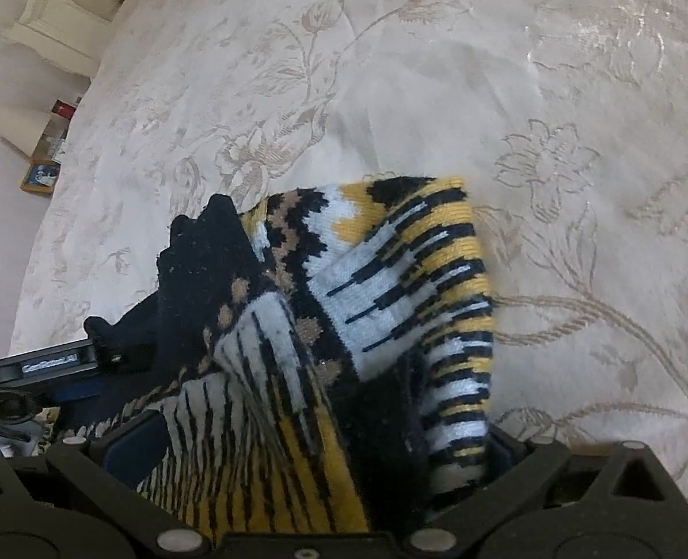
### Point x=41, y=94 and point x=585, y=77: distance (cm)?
195.3 cm

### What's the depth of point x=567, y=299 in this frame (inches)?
4.1 in

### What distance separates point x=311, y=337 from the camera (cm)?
15.4 cm

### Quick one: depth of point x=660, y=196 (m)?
0.089 m

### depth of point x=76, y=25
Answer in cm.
112.8 cm

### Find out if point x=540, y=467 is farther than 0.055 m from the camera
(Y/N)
Y

